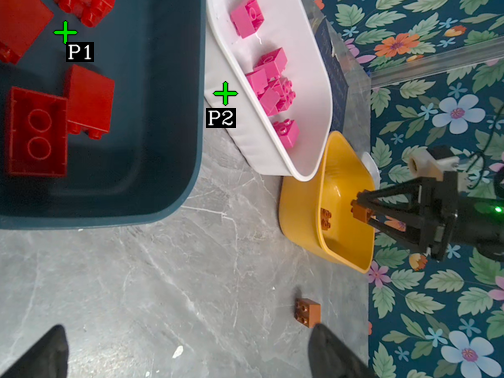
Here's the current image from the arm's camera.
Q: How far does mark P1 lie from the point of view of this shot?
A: around 17.6 centimeters
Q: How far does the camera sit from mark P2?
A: around 27.0 centimeters
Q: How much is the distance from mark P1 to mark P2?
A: around 14.4 centimeters
